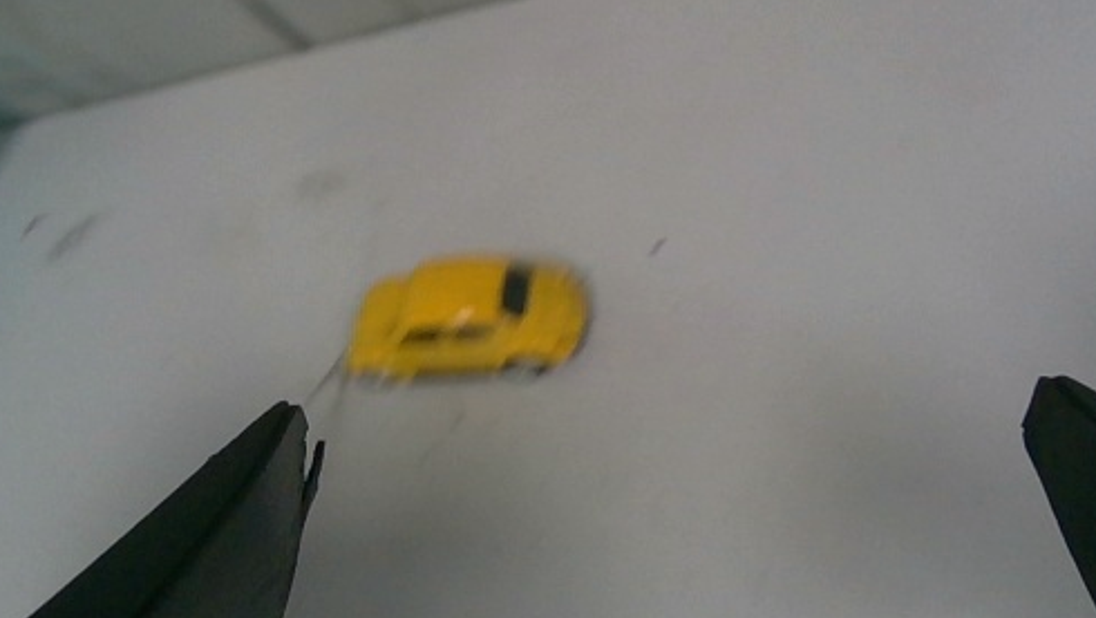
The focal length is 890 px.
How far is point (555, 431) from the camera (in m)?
0.345
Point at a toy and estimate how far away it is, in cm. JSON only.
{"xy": [464, 314], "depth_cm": 33.6}
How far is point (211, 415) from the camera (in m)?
0.409
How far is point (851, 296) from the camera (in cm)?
33.9
